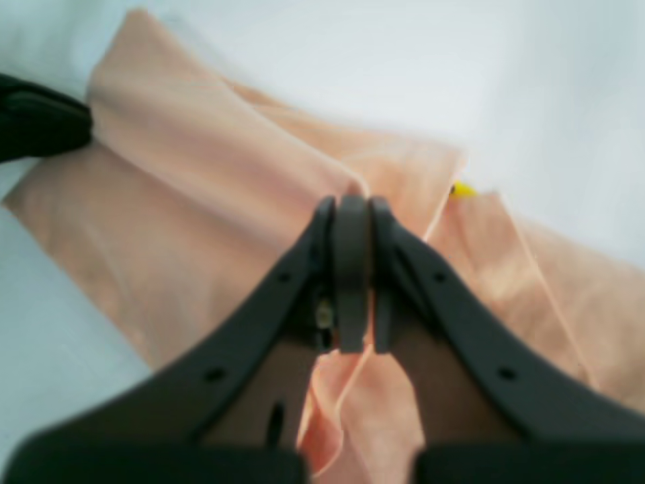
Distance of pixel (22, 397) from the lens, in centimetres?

Approximately 26.1cm.

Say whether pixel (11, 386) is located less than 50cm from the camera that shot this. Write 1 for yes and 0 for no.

1

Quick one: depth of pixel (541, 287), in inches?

Approximately 5.9in.

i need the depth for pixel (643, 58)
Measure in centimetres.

Approximately 16.0cm.

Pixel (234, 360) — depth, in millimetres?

Approximately 63mm.

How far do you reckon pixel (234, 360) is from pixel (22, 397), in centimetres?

Approximately 27.9cm.

